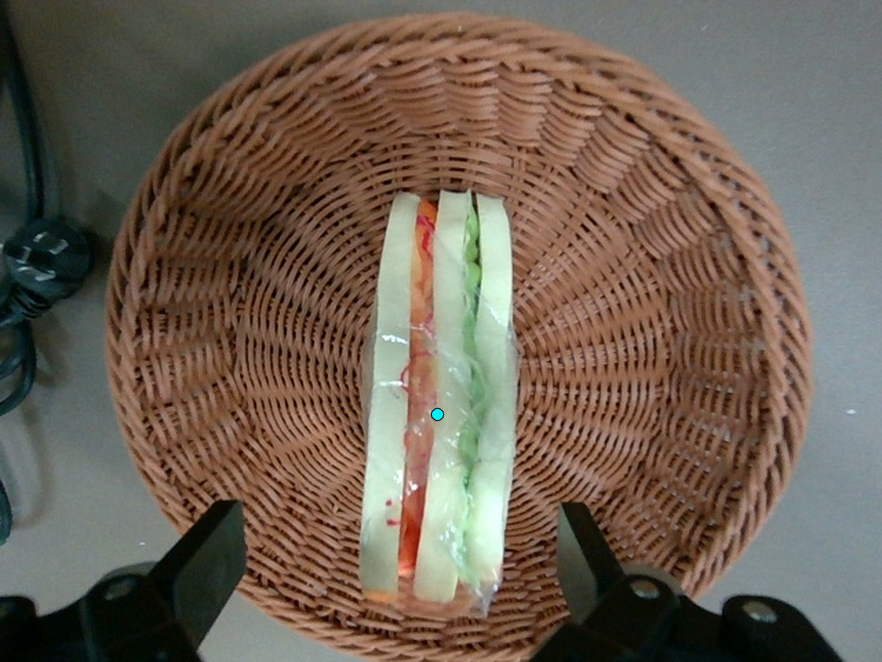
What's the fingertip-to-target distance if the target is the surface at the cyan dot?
Approx. 1.3 inches

